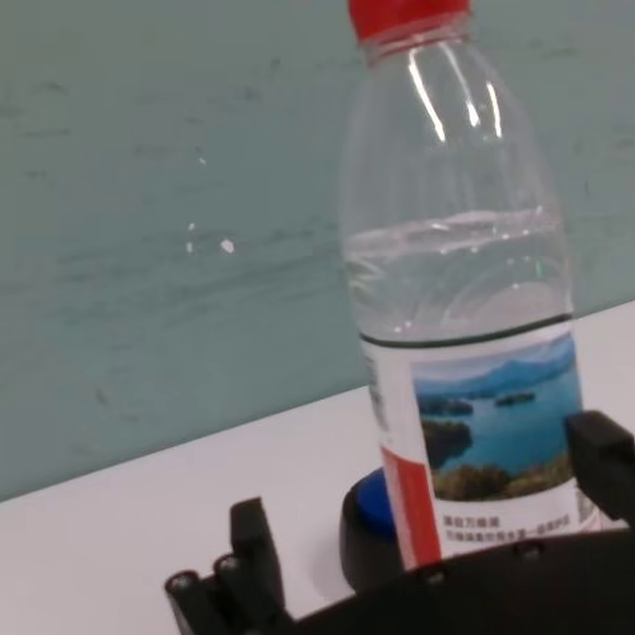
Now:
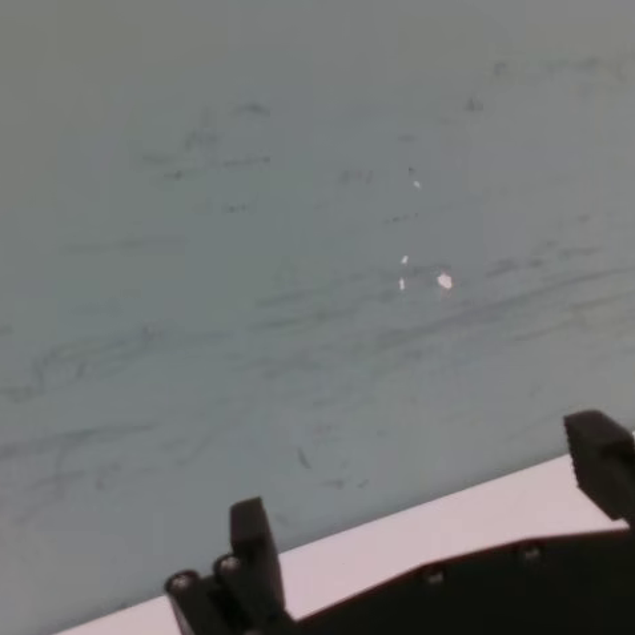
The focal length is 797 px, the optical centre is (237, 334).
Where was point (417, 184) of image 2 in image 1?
[201, 162]
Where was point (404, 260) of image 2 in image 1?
[190, 227]
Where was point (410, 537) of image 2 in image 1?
[186, 461]
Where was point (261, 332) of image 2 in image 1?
[61, 284]
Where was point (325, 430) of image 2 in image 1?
[120, 372]
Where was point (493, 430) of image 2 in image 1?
[269, 375]
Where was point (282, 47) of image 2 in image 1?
[78, 35]
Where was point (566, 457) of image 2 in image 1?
[330, 398]
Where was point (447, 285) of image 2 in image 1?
[230, 250]
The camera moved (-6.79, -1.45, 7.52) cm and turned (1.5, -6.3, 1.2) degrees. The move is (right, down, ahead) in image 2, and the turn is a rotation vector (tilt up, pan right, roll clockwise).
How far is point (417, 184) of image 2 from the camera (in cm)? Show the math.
Match in image 1: (201, 162)
Lens distortion: small
Without the rotation = (201, 162) rotated by (-1.5, 6.3, -1.2) degrees = (285, 183)
Disparity in x = 285 - 417 = -132 px
Pixels from centre = 285 - 237 = 48 px
Depth = (focal length * move right - pixels from centre * move ahead) / disparity = (797 * (-6.79) - 48 * 7.52) / (-132) = (-5411.63 - 360.96) / (-132) = -5772.59 / (-132) = 43.7 cm
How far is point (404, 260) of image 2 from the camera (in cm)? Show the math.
Match in image 1: (190, 227)
Lens distortion: small
Without the rotation = (190, 227) rotated by (-1.5, 6.3, -1.2) degrees = (276, 248)
Disparity in x = 276 - 404 = -128 px
Pixels from centre = 276 - 237 = 39 px
Depth = (focal length * move right - pixels from centre * move ahead) / disparity = (797 * (-6.79) - 39 * 7.52) / (-128) = (-5411.63 - 293.28) / (-128) = -5704.91 / (-128) = 44.6 cm
